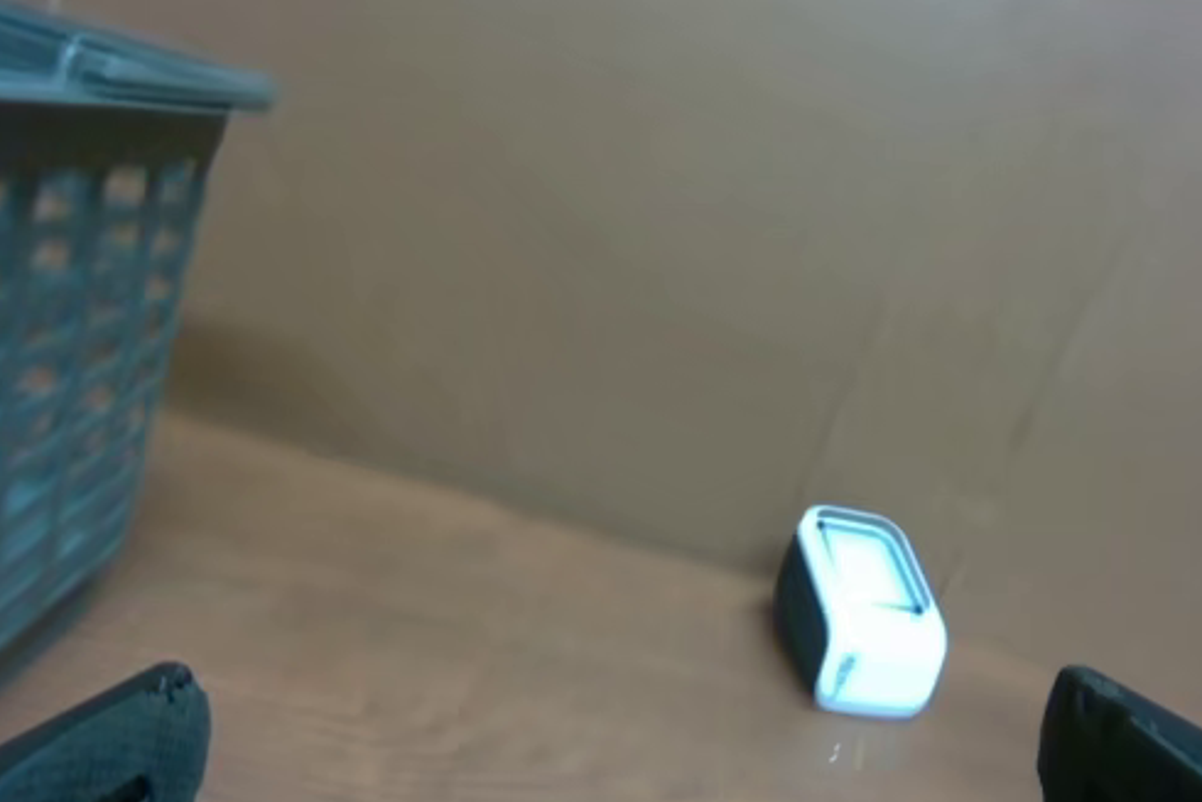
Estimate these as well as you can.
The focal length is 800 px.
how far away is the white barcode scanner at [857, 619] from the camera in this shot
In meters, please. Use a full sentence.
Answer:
The camera sees the white barcode scanner at [857, 619] at a depth of 0.516 m.
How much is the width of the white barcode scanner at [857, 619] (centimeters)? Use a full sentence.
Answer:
The white barcode scanner at [857, 619] is approximately 11.1 cm in width.
